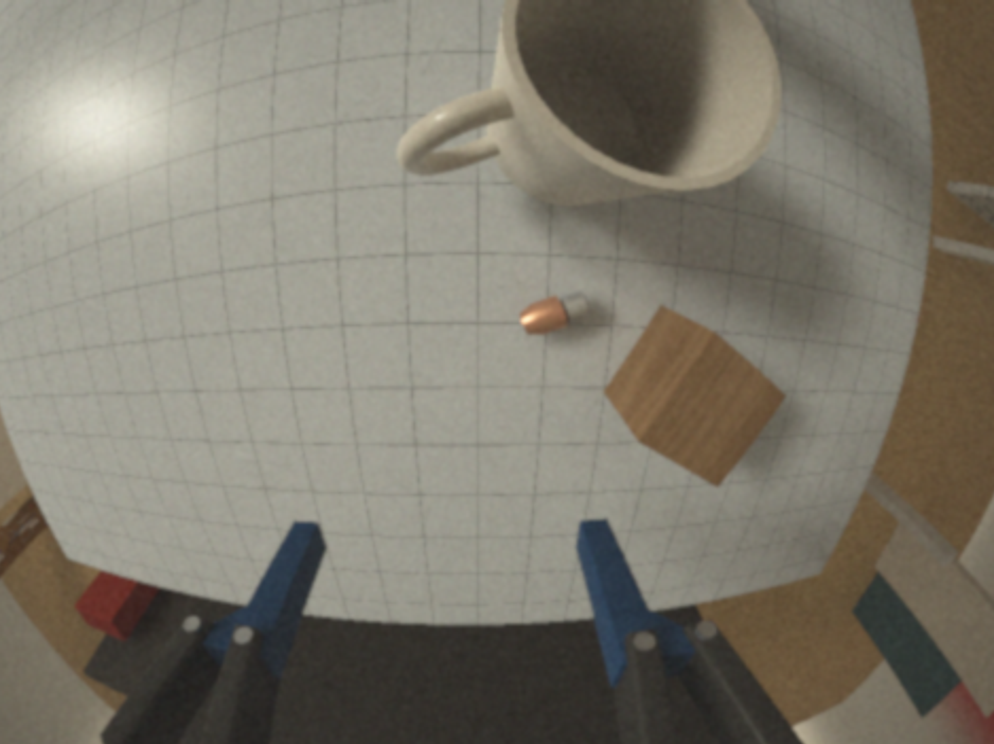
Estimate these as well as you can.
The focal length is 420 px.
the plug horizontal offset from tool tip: Right: 4.6 centimeters.
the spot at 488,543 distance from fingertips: 16.8 centimeters.
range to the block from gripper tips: 12.2 centimeters.
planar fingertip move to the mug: Right: 7.6 centimeters, up: 15.0 centimeters.
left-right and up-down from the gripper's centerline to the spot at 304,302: Left: 8.3 centimeters, up: 4.6 centimeters.
